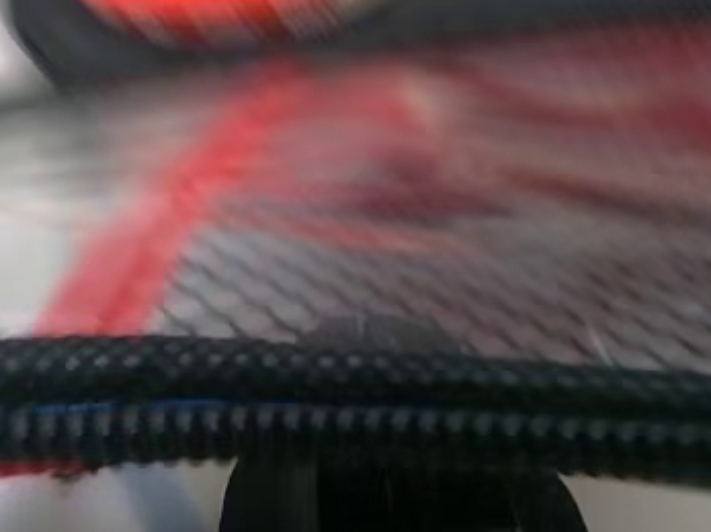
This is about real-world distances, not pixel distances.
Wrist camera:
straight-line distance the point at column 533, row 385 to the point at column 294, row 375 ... 1 inch
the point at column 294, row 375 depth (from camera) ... 3 inches
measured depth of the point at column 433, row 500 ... 3 inches
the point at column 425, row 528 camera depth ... 3 inches
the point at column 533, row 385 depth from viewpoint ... 3 inches
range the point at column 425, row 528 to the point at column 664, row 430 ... 1 inch
